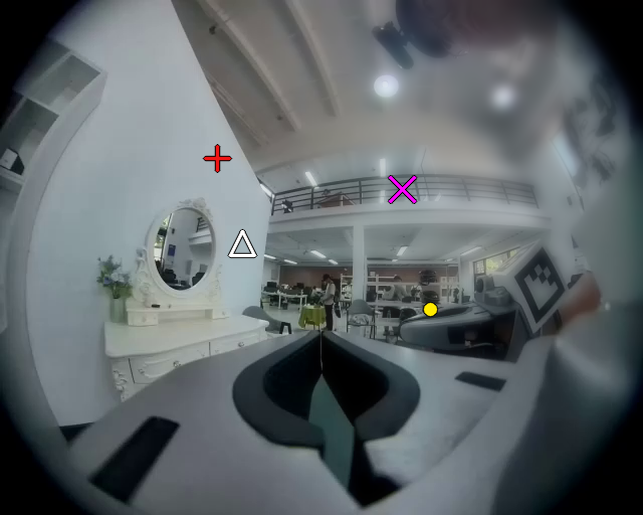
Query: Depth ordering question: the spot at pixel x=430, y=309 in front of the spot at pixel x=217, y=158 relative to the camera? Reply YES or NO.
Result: NO
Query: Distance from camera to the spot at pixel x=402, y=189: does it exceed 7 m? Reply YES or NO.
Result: NO
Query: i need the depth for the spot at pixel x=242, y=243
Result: 1.37 m
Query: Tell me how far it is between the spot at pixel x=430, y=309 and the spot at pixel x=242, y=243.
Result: 3.12 m
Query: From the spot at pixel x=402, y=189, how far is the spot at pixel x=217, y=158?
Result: 3.69 m
